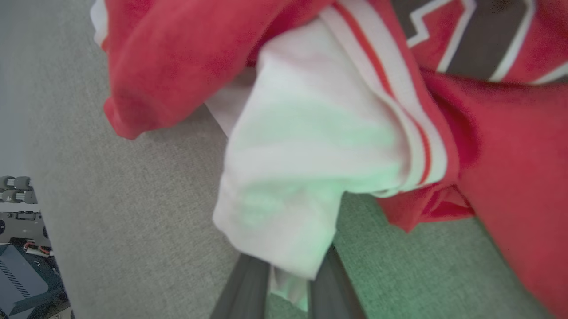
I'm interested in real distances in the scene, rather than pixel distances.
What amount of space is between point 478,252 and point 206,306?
0.12 metres

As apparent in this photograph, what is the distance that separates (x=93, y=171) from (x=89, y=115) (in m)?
0.03

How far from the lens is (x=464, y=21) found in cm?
6.1

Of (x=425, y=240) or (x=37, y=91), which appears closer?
(x=425, y=240)

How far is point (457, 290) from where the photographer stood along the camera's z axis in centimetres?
9.0

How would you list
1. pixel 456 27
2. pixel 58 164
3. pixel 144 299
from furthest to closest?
pixel 58 164 > pixel 144 299 > pixel 456 27

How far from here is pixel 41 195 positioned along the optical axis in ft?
0.44

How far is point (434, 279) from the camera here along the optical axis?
0.09 meters

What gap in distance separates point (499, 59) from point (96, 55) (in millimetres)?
197

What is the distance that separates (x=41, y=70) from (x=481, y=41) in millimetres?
241

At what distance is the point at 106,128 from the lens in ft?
0.41

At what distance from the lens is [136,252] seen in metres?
0.11

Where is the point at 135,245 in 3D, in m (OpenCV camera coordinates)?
(-0.078, 0.046, 0.115)

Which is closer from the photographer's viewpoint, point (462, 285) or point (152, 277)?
point (462, 285)

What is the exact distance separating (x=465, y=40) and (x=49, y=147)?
218 millimetres

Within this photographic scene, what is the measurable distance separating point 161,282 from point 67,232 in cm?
7.3

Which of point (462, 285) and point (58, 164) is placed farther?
point (58, 164)

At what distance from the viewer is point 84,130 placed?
0.13m

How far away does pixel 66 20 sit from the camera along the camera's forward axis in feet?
0.47

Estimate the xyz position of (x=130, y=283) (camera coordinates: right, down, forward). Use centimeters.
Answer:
(-8.1, 6.6, 11.4)

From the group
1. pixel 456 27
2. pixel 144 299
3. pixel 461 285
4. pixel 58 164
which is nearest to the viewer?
pixel 456 27

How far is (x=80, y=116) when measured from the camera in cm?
13.2

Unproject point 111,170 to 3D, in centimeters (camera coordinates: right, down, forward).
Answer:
(-9.7, 0.7, 12.3)
